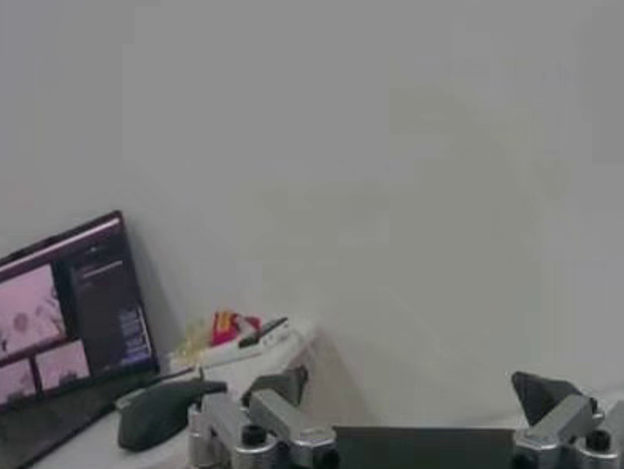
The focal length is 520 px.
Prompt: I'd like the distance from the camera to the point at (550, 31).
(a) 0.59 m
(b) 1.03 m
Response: a

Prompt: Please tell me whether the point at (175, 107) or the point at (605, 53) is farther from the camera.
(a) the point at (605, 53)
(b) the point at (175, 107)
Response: b

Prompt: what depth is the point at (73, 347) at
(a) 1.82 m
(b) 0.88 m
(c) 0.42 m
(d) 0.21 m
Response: b

